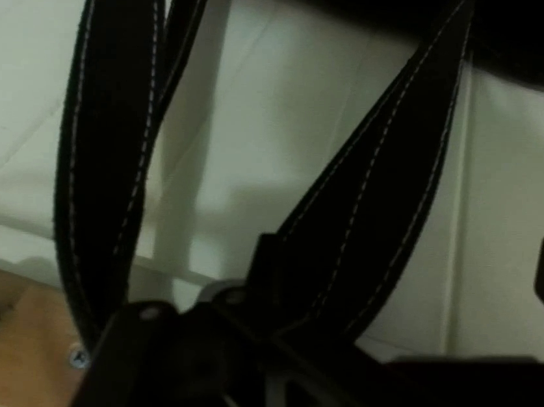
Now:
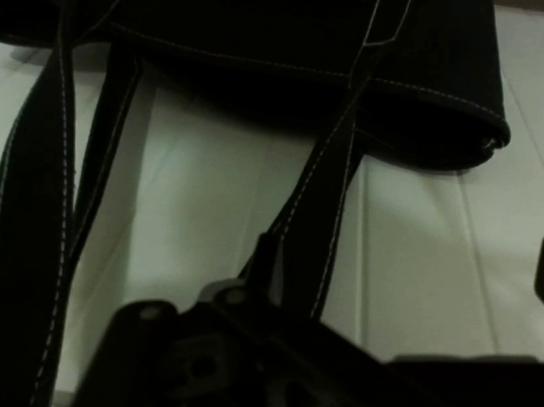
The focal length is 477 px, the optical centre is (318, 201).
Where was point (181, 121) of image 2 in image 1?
[273, 5]
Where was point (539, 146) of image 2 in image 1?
out of view
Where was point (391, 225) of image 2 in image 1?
[495, 142]
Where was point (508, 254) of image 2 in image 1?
out of view
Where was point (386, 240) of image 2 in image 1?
[488, 156]
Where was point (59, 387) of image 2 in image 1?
[137, 251]
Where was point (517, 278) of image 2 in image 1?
out of view
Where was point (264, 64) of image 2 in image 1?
out of view
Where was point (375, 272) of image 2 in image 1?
[474, 188]
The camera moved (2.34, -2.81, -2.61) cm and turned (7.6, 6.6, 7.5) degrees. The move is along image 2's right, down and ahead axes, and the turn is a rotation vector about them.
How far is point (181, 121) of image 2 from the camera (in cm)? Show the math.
Same point in image 1: (273, 5)
Lens distortion: small
Corrected for the turn = (273, 5) rotated by (-7.6, -6.6, -7.5) degrees = (199, 83)
Parallax in y = 83 - 121 = -38 px
Pixels from centre = 83 - 201 = -118 px
Depth = (focal length * move down - pixels from centre * move ahead) / parallax = (477 * (-2.81) - (-118) * (-2.61)) / (-38) = (-1340.37 - 307.98) / (-38) = -1648.35 / (-38) = 43.4 cm
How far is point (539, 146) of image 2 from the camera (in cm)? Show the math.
Same point in image 1: out of view, so can't triangulate
Depth by eye: about 47.3 cm
